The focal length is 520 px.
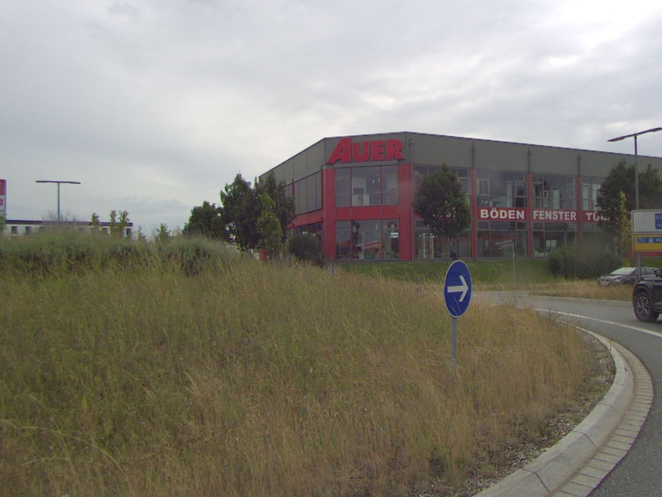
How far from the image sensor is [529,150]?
4978cm

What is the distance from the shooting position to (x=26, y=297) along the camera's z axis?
6749 mm

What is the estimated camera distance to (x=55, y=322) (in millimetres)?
5903

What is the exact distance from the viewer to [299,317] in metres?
7.19

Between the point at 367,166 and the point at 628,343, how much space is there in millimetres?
44506

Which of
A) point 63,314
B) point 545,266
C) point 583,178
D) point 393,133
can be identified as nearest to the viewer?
point 63,314

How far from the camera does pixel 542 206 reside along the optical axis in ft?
165

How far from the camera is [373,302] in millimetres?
9352

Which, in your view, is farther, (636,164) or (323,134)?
(636,164)

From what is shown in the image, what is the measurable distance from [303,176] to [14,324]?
151 feet

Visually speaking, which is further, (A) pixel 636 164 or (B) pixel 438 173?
(A) pixel 636 164

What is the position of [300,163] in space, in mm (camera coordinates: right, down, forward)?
(-3012, -8154, 51797)

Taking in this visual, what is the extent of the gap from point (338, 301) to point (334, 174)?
38.8 meters

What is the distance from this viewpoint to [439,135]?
45.6 meters

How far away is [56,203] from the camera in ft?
41.3

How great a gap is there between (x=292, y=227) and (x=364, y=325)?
124 feet

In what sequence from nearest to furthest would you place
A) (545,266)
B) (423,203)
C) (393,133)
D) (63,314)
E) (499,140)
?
(63,314) < (423,203) < (545,266) < (393,133) < (499,140)

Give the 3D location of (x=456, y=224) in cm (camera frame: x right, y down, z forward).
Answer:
(918, -169, 3758)

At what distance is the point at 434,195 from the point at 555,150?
20.8 meters

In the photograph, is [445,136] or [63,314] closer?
[63,314]

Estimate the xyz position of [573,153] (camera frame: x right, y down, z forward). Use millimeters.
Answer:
(24926, -9331, 52100)

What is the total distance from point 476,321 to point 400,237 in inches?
1390

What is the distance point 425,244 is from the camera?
45.0m
